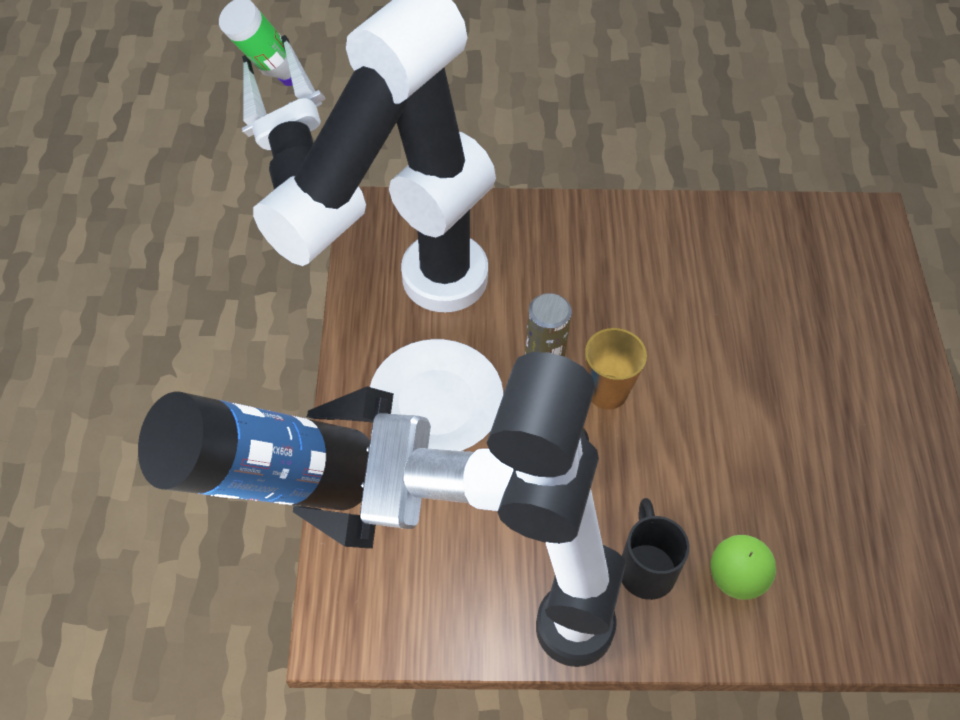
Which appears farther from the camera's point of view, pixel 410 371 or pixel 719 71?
pixel 719 71

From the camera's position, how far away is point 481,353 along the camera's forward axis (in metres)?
1.407

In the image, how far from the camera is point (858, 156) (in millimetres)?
2530

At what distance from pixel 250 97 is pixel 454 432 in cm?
49.8

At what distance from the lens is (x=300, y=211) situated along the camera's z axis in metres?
1.208

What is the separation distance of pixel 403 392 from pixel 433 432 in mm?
72

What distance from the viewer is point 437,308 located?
1.432 m

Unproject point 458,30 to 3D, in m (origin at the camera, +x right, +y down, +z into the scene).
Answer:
(-0.024, -0.362, 1.147)

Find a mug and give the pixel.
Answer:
(655,553)

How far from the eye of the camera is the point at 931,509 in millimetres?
1292

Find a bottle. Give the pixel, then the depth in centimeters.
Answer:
[250,453], 94.9 centimeters

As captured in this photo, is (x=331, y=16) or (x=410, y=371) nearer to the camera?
(x=410, y=371)

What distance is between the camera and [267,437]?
96.9 cm

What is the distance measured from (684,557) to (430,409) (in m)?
0.381

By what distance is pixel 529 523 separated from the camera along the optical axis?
2.832 ft

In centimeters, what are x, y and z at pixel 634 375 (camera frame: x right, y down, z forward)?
(19.0, 1.9, 128.2)

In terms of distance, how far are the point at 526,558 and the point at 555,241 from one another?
490mm

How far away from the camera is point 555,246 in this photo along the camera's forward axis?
59.39 inches

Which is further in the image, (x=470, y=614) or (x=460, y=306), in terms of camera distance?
(x=460, y=306)
